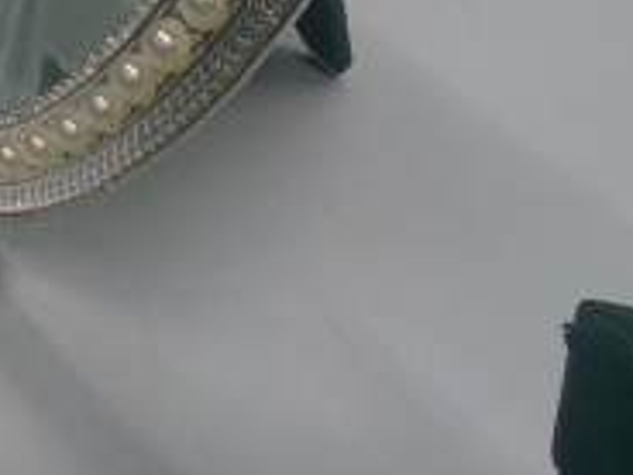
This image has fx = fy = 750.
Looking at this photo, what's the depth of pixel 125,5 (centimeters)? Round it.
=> The camera is 11 cm from pixel 125,5.
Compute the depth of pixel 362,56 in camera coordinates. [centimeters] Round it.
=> Around 22 cm.
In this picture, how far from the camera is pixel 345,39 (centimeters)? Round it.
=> The camera is 20 cm from pixel 345,39.
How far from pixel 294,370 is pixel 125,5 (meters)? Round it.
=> That's roughly 0.08 m.
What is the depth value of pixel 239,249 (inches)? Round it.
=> Roughly 7 in from the viewpoint.
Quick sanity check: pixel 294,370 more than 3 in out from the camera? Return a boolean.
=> true
